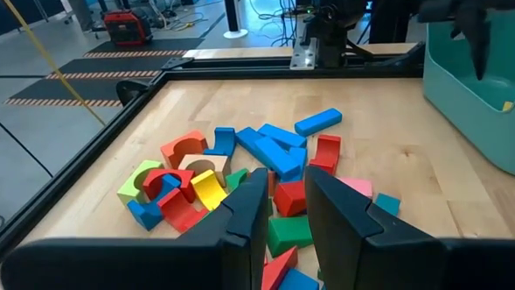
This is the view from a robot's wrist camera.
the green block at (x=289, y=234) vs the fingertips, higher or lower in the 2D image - Lower
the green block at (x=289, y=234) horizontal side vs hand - Right
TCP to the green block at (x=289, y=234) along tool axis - 13.9 cm
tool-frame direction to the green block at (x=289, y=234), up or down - Down
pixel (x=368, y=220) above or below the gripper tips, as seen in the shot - Below
